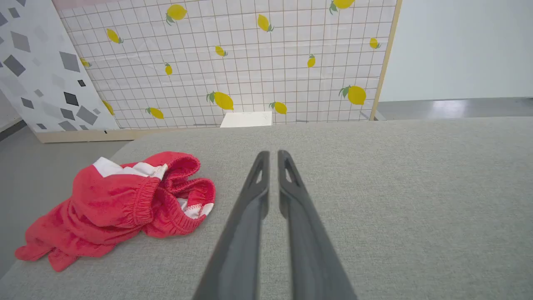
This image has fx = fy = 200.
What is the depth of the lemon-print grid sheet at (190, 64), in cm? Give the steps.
Actual size: about 124.1 cm
Endpoints: (84, 64), (382, 64)
Size in the image = 382 - 84 = 298 px
Distance = focal length * actual size / size in the image = 200 * 124.1 / 298 = 83.3 cm
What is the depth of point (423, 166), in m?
0.294
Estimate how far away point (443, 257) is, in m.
0.192
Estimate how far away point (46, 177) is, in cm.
92.9
